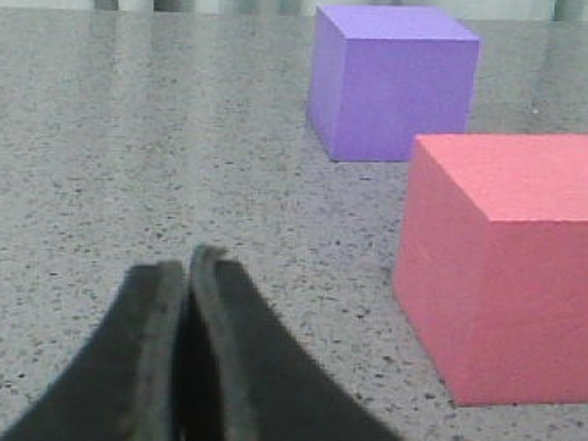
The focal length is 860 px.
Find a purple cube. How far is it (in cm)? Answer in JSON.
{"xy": [392, 80], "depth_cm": 38.8}
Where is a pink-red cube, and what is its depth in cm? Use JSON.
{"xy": [544, 290], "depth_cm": 23.4}
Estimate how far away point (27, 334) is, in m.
0.269
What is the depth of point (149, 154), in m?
0.401
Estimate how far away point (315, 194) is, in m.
0.368
